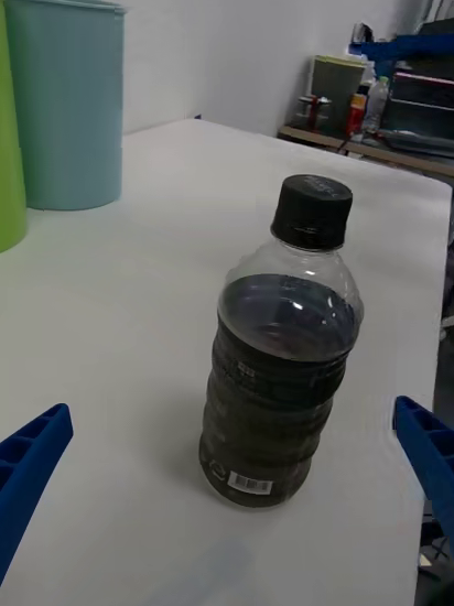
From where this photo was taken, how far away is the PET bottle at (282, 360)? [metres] about 0.187 m
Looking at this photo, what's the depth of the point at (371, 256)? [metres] about 0.537 m
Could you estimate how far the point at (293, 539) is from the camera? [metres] about 0.238 m
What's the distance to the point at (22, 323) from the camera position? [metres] about 0.362 m
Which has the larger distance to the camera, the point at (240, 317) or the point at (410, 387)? the point at (410, 387)
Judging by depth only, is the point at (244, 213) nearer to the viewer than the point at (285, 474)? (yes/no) no
